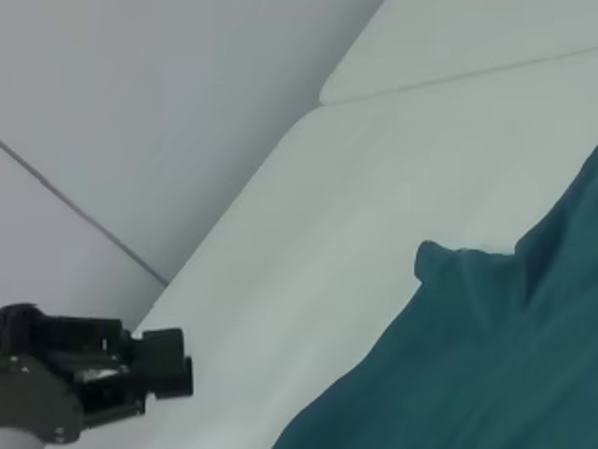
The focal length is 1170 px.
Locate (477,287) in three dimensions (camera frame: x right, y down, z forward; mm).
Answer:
(78, 28, 510)

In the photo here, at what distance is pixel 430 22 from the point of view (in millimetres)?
816

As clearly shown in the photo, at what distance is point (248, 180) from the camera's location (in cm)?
93.4

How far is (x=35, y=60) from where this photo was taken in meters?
0.843

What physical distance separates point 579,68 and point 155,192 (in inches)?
15.44

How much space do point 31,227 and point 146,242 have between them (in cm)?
8.9

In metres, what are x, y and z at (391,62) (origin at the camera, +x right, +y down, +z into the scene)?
(0.065, -0.113, 0.820)

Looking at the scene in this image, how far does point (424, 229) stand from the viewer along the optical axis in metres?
0.610

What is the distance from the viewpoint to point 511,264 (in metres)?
0.503

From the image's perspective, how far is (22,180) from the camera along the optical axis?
2.779 feet

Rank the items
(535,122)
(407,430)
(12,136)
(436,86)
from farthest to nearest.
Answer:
(12,136) > (436,86) > (535,122) > (407,430)

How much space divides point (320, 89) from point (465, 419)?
52.7cm

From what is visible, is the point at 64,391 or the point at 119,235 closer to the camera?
the point at 64,391

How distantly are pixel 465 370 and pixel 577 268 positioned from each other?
6.3 cm

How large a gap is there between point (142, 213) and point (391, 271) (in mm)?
334

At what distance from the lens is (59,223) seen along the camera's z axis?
2.832 ft

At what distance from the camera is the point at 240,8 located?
0.915 metres

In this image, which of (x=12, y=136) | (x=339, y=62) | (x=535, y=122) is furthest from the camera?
(x=339, y=62)

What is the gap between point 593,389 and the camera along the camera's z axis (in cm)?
41.7

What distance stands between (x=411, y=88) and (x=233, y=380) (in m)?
0.230

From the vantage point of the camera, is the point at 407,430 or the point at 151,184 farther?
the point at 151,184

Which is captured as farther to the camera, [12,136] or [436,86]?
[12,136]

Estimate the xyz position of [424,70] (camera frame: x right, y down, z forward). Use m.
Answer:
(0.082, -0.100, 0.762)
